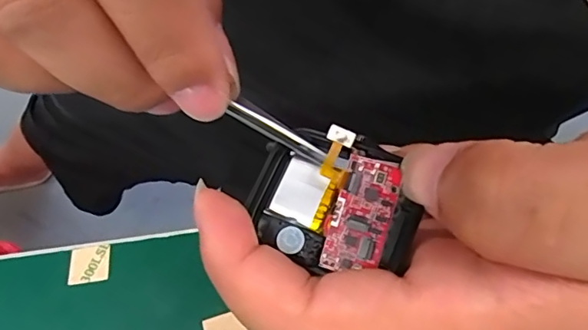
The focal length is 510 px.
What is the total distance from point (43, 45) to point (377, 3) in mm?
170

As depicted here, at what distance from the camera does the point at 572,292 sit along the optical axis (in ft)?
0.321

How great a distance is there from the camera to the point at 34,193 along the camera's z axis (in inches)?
42.21

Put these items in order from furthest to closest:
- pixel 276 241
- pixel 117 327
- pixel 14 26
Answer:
pixel 117 327 > pixel 276 241 > pixel 14 26

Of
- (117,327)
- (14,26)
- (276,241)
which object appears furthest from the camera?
(117,327)

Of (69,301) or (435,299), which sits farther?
(69,301)

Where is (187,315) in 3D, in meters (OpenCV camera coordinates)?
(-0.039, 0.055, 0.185)

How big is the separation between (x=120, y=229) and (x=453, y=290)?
3.380ft

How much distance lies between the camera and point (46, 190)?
42.40 inches

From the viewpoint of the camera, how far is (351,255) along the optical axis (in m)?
0.126

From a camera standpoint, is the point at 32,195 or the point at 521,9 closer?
the point at 521,9

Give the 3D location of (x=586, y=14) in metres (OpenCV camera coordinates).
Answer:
(0.100, -0.052, 0.173)

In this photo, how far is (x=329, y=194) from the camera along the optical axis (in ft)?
0.442

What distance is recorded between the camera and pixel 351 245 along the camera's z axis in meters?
0.127

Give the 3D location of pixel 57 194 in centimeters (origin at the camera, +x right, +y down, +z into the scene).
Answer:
(-50.4, 6.3, 107.6)

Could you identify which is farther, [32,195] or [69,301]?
[32,195]

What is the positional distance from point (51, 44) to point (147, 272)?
116mm

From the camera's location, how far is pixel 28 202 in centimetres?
106.4

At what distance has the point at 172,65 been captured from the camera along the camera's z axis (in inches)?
4.51

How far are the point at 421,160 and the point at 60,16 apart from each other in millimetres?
85

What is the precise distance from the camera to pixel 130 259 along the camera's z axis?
20.0 cm

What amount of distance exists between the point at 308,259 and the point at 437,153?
0.135 feet

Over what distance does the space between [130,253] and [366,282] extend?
0.124 meters
